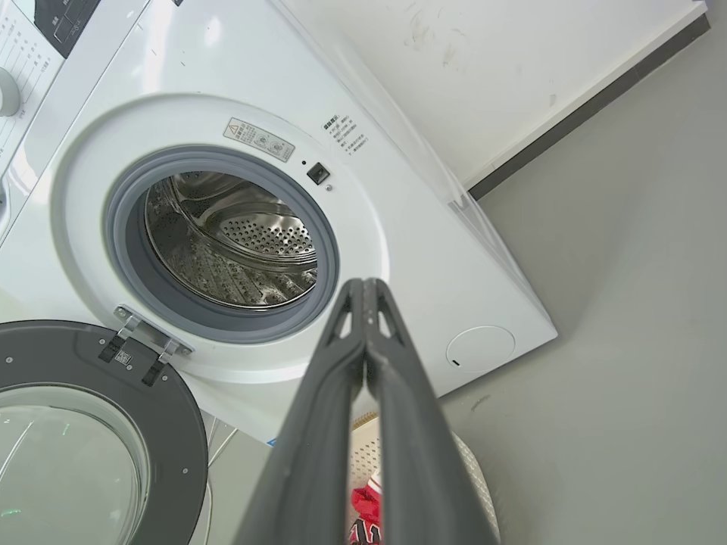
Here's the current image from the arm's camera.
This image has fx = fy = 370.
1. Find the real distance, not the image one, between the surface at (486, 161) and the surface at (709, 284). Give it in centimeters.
62.8 cm
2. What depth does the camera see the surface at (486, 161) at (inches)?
40.9 in
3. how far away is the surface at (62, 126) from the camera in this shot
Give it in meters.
0.431 m
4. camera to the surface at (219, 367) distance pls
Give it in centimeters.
68.2 cm
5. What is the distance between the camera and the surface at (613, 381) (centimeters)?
53.9 cm
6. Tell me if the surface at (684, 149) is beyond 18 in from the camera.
yes
